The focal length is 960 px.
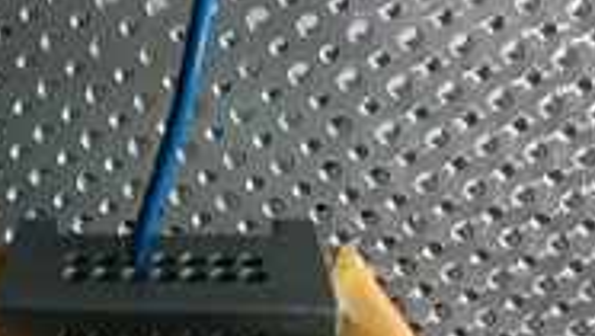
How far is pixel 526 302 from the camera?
443 mm

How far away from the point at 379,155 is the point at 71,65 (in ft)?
0.432

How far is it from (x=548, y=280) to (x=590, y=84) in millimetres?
90

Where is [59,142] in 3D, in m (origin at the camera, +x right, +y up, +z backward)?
(-0.098, 0.011, -0.391)

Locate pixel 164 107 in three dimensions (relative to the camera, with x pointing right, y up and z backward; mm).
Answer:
(-54, 25, -389)

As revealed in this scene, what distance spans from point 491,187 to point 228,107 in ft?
0.377

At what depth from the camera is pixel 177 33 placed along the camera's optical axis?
0.381 meters

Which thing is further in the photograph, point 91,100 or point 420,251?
point 420,251

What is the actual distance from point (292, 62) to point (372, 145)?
0.162 feet

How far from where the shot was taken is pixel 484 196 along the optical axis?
0.419m

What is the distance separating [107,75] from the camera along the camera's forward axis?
0.382 m

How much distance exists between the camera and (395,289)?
434mm

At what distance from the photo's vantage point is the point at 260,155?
0.402m

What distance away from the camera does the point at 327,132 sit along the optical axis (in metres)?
0.401

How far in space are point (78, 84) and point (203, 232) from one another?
0.083 metres

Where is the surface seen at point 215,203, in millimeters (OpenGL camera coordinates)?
(-34, -15, -409)

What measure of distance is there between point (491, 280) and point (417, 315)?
0.035m

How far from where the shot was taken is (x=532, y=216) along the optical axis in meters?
0.425

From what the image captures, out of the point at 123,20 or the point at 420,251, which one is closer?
the point at 123,20

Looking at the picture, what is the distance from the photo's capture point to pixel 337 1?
38.2 centimetres
